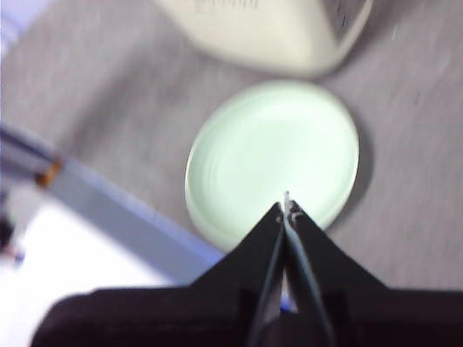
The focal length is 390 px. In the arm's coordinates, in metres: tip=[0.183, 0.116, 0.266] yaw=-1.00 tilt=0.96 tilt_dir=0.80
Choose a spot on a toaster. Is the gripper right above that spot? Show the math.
Toaster: at (277, 3)
Spot straight below the gripper: (373, 315)
Gap right in the image: about -0.042 m
Gap up in the image: about 0.247 m
Image right, in the arm's axes = (cos(yaw), sin(yaw)) = (cos(-1.00), sin(-1.00)) = (0.540, -0.841)
Image up, in the arm's axes = (-sin(yaw), cos(yaw)) = (0.841, 0.540)
Move = gap right * image right + gap up * image up = -0.042 * (0.540, -0.841) + 0.247 * (0.841, 0.540) = (0.185, 0.169) m
New position = tip + move = (0.183, 0.116) + (0.185, 0.169) = (0.368, 0.285) m
Distance to move = sqrt(0.185^2 + 0.169^2) = 0.251 m
Lined up (within 0.02 m)? 0.251 >= 0.02, so no
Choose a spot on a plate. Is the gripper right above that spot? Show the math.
Plate: at (283, 137)
Spot straight below the gripper: (373, 315)
Gap right in the image: about -0.080 m
Gap up in the image: about 0.189 m
Image right, in the arm's axes = (cos(yaw), sin(yaw)) = (cos(-1.00), sin(-1.00)) = (0.540, -0.841)
Image up, in the arm's axes = (-sin(yaw), cos(yaw)) = (0.841, 0.540)
Move = gap right * image right + gap up * image up = -0.080 * (0.540, -0.841) + 0.189 * (0.841, 0.540) = (0.116, 0.169) m
New position = tip + move = (0.183, 0.116) + (0.116, 0.169) = (0.299, 0.285) m
Distance to move = sqrt(0.116^2 + 0.169^2) = 0.205 m
Lined up (within 0.02 m)? 0.205 >= 0.02, so no
